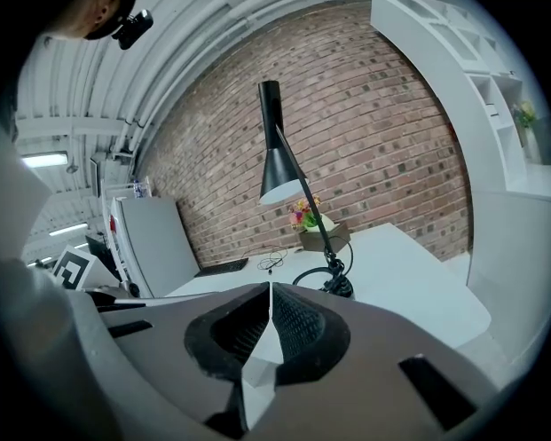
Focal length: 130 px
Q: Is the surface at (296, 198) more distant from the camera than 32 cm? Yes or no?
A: Yes.
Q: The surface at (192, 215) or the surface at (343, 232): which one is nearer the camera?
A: The surface at (343, 232).
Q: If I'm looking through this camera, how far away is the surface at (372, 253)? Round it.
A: 38 cm.
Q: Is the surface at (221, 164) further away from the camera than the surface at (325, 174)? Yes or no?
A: Yes.
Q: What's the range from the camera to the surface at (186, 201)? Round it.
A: 111 cm.
